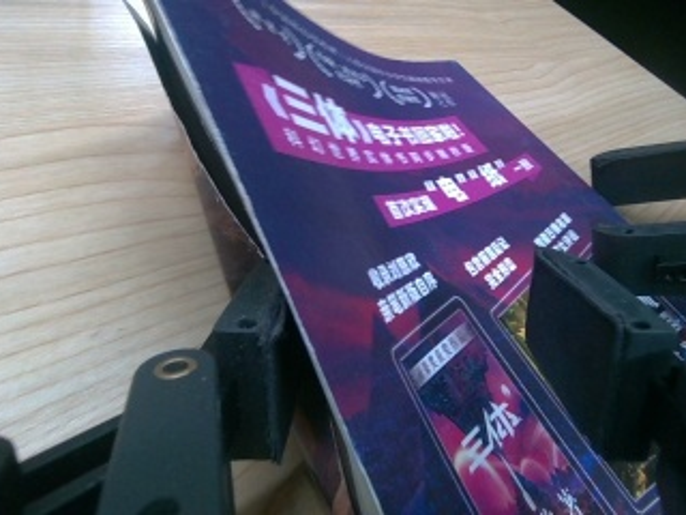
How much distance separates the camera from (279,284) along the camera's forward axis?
0.087m

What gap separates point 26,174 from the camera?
13.6cm

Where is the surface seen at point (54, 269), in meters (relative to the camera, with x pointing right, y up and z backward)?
(-0.072, -0.003, -0.121)

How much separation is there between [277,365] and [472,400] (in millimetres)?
62

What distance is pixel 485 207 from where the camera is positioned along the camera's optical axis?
17.0 cm

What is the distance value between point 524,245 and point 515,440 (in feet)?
0.241

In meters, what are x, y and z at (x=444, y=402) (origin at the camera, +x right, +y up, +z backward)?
(0.025, -0.035, -0.112)

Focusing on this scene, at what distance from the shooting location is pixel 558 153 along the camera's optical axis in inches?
8.96

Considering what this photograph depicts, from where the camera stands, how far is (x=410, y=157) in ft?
0.562

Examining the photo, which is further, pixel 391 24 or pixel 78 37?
pixel 391 24

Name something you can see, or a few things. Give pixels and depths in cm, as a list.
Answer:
- table (46,215): 13.0 cm
- magazine (399,215): 14.7 cm

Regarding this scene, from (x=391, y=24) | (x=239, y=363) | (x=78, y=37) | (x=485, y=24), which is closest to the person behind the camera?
(x=239, y=363)

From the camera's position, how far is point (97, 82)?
0.548ft

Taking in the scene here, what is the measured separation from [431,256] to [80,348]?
0.314ft

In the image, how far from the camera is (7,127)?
0.473ft

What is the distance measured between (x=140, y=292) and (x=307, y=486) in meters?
0.064

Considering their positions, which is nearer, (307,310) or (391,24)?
(307,310)

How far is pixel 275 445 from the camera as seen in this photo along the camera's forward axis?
75 mm
